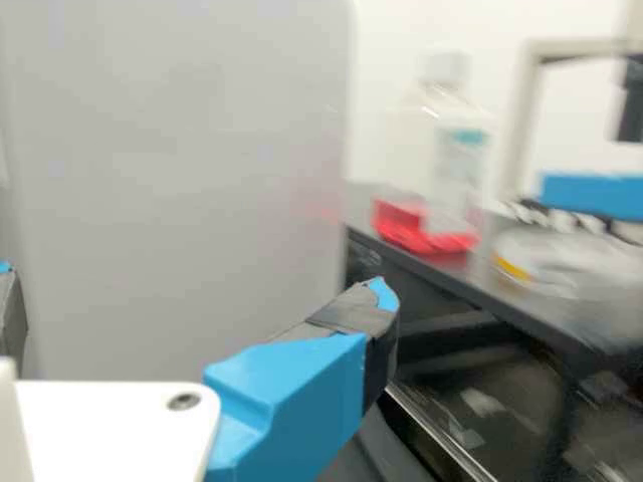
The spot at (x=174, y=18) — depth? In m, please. 0.262 m
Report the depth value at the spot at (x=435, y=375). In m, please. 0.429 m
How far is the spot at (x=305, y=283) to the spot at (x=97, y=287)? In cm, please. 14.6 cm
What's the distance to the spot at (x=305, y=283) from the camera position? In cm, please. 35.3 cm
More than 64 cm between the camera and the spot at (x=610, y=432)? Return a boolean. false
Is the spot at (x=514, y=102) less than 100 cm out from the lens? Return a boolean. true
